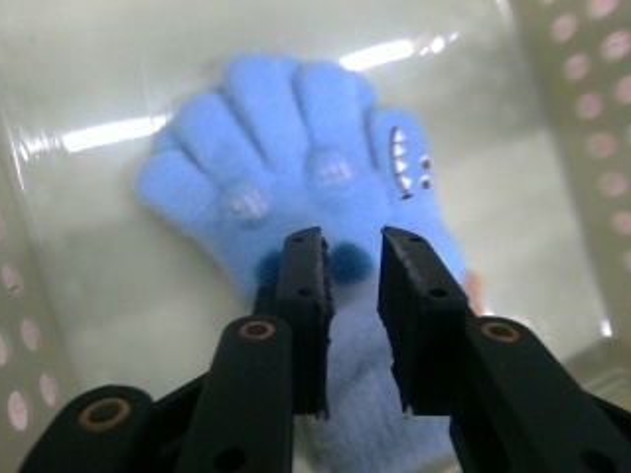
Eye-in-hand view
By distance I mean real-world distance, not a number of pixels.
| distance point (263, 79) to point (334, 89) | 24 mm |
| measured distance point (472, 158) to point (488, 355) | 122 mm |
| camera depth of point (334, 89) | 143 mm |
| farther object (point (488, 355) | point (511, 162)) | point (511, 162) |
